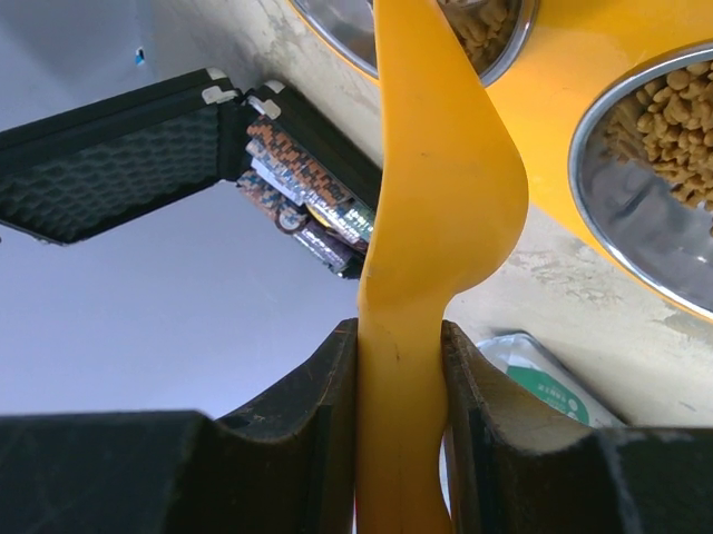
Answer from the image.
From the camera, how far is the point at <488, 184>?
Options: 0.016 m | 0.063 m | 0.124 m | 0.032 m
0.124 m

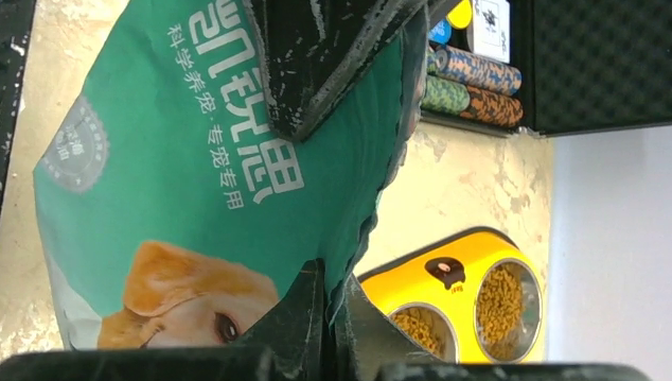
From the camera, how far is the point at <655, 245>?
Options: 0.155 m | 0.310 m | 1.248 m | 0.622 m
0.622 m

